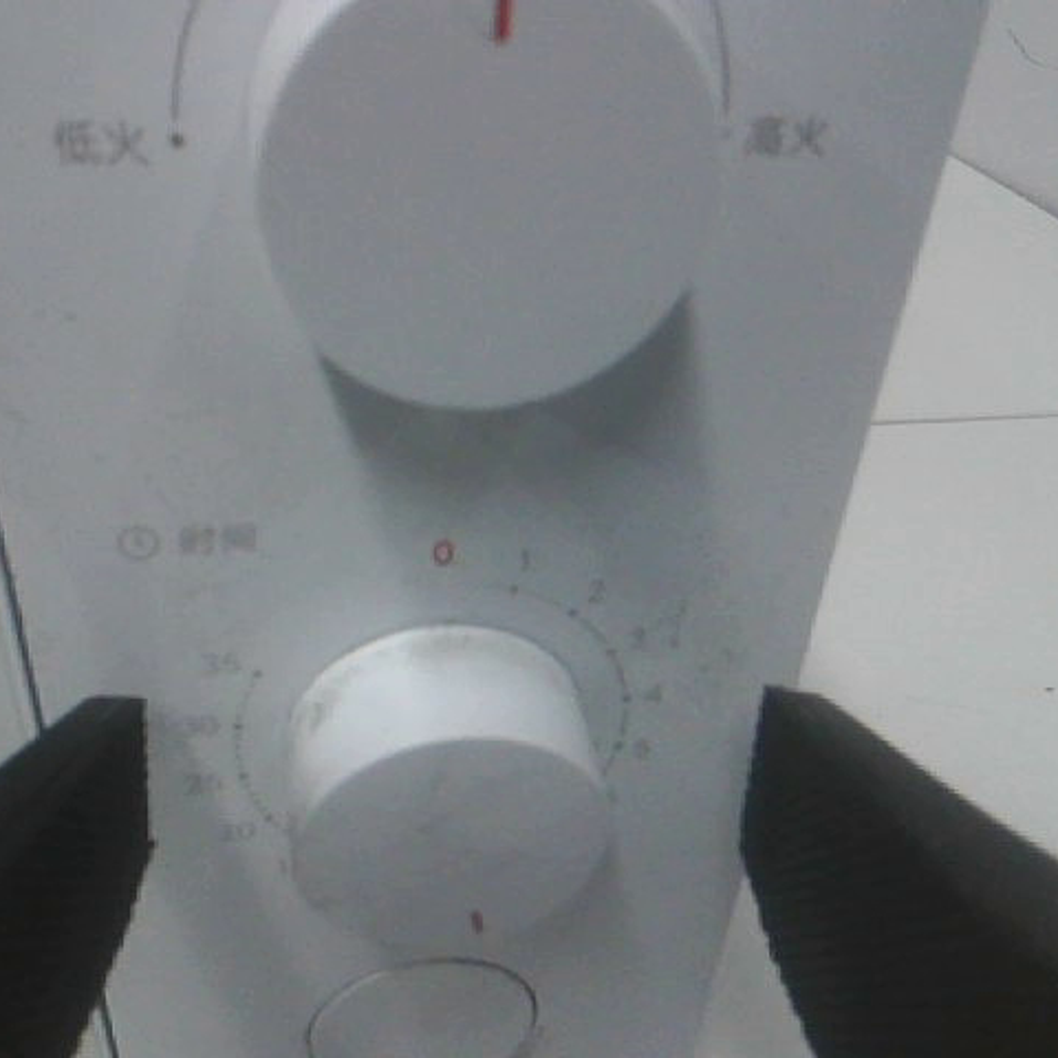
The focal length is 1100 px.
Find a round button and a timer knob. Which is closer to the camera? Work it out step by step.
Round button: pixel (444, 1008), depth: about 17.0 cm
Timer knob: pixel (450, 805), depth: about 12.4 cm
Compare the depths: 12.4 < 17.0
Closer to the camera: timer knob
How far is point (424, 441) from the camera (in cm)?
11.9
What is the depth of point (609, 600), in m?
0.133
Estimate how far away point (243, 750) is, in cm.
13.8
